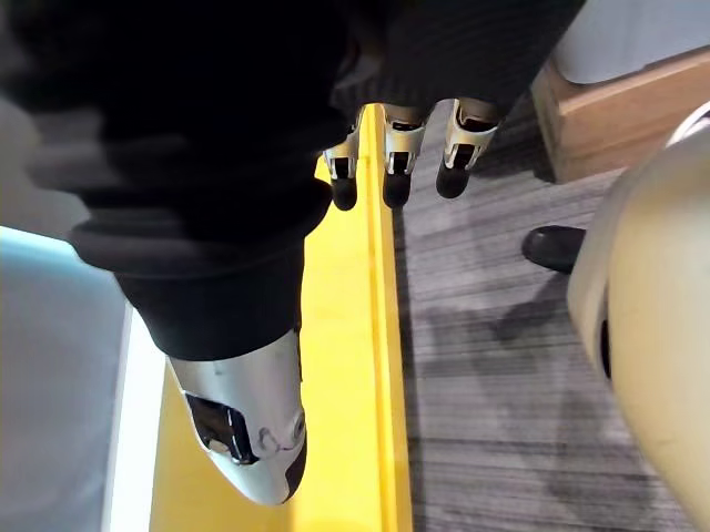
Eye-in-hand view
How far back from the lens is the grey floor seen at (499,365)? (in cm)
55.1 centimeters
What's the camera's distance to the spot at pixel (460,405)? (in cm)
56.6 centimeters
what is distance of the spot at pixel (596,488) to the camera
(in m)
0.453 meters
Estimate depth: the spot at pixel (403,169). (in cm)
16.5 centimeters
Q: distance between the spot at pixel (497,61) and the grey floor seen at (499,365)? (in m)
0.565 meters
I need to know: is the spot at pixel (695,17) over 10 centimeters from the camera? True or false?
true
